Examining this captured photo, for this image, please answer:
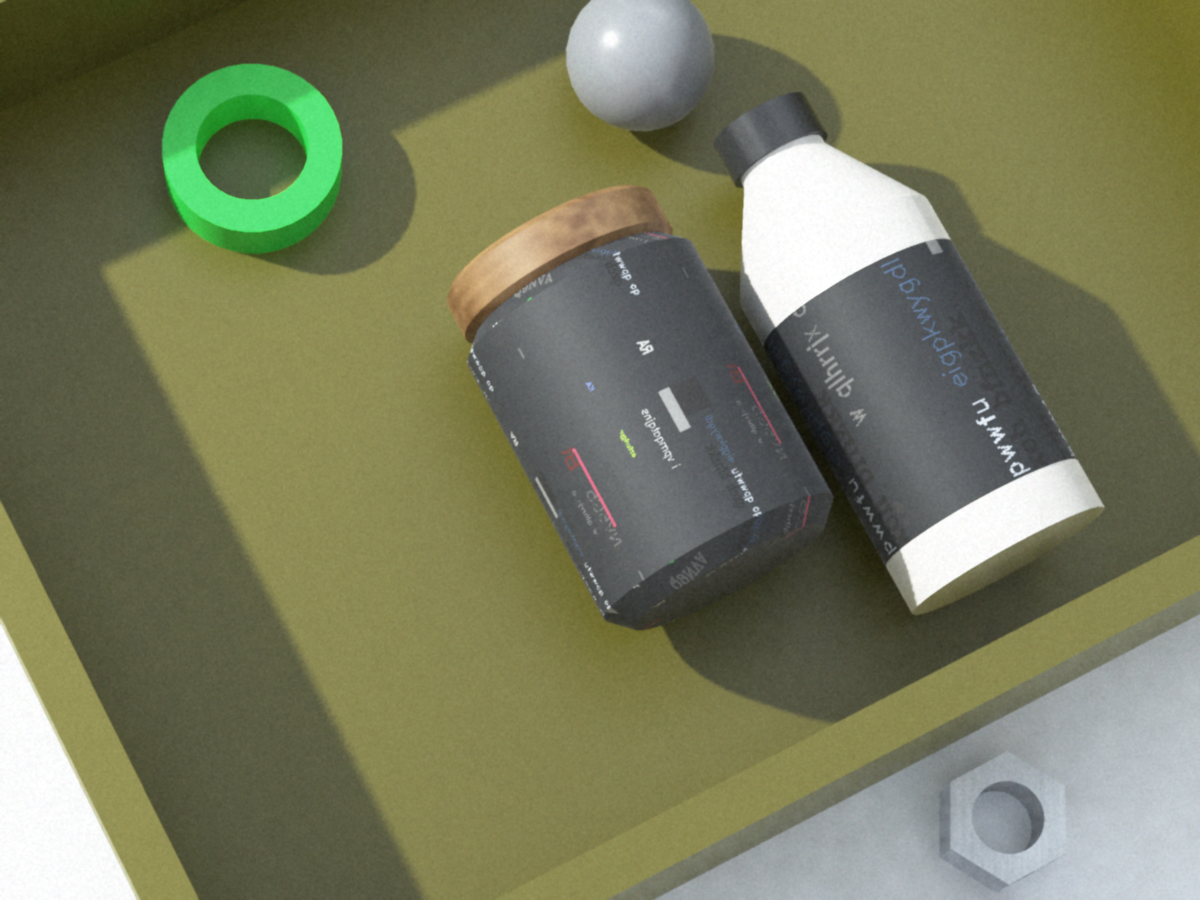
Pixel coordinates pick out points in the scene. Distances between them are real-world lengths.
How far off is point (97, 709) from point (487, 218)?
0.664 feet

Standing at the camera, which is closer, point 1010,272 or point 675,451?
point 675,451

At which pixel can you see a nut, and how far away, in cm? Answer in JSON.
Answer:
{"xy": [1034, 799], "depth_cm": 90.7}

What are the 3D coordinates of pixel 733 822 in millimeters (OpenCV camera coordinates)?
(34, 95, 836)

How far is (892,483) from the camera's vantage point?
34.92 inches

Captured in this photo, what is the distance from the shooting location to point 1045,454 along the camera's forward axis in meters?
0.89

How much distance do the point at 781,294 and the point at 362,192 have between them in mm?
132

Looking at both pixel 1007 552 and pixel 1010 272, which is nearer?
pixel 1007 552

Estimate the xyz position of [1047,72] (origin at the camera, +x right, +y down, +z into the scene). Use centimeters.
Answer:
(13.3, -11.2, 97.7)

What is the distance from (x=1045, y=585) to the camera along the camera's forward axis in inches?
36.78

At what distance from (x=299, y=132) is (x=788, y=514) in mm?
191

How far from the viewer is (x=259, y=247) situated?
936 mm

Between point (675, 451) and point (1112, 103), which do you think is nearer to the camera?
point (675, 451)

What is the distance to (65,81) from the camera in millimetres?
949

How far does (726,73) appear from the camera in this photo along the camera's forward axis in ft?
3.18

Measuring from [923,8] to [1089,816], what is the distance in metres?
0.24

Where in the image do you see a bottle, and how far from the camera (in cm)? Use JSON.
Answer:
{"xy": [897, 363], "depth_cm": 88.6}

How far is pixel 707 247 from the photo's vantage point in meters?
0.95

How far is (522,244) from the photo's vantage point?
2.885ft
